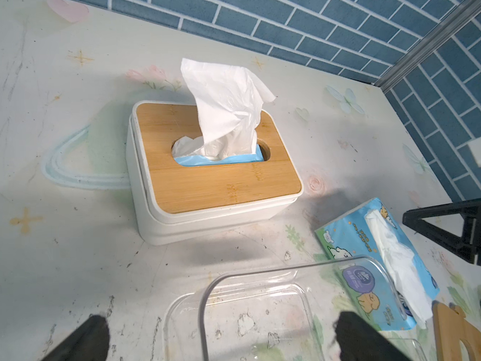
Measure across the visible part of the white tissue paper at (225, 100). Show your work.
Actual span ≈ 8.0 cm
Opposite edges: (219, 159), (229, 65)
Span in pixels = √((229 - 219)² + (159 - 65)²) = 95 px
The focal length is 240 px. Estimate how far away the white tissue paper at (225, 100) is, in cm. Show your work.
Distance = focal length · actual span / span in pixels = 240 · 8.0 / 95 = 20.2 cm
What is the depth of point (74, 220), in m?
0.231
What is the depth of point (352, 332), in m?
0.080
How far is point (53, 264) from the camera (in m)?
0.210
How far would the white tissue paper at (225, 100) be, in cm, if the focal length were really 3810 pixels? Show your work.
Distance = focal length · actual span / span in pixels = 3810 · 8.0 / 95 = 320.8 cm
